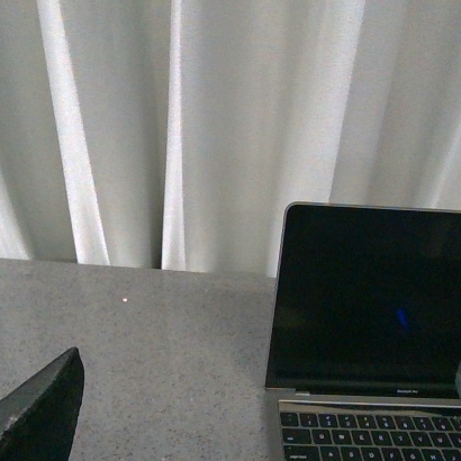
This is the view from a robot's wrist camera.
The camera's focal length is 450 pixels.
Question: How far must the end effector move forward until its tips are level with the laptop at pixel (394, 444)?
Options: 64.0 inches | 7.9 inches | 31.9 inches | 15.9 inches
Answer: 7.9 inches

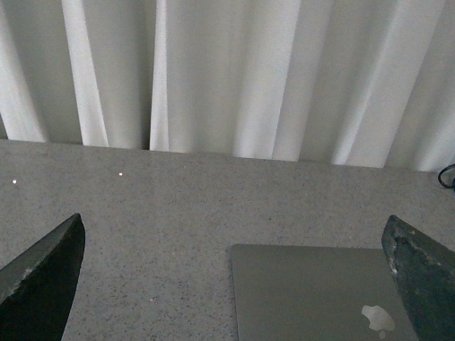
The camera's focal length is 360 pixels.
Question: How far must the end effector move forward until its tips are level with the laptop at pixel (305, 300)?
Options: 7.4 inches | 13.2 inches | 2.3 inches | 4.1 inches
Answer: 7.4 inches

